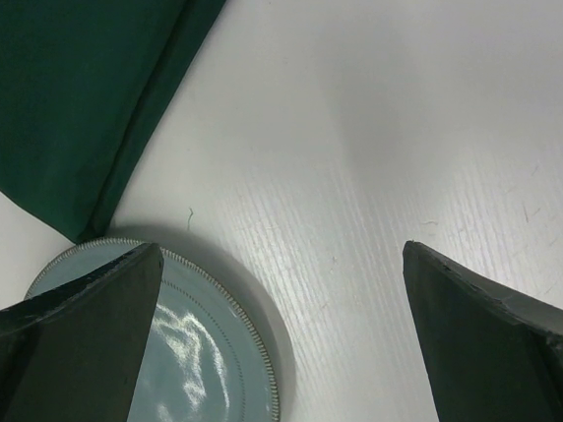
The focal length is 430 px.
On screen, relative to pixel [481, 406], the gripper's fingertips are higher.
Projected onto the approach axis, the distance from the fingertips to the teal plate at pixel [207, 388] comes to 0.008 m.
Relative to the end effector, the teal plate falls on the left.
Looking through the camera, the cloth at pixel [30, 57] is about 0.296 m away.
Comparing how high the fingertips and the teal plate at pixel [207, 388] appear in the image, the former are higher.
